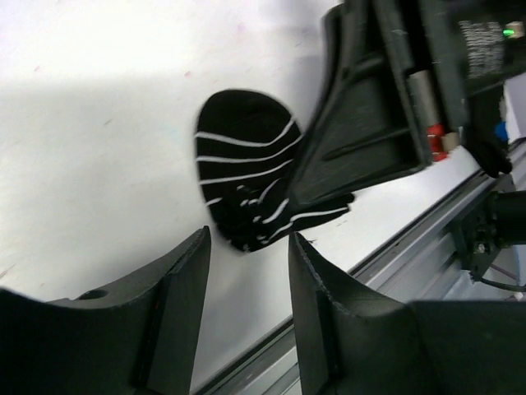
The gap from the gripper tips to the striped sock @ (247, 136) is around 7.8 cm.
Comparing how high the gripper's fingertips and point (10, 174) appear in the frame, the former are lower.
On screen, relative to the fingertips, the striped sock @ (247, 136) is higher.
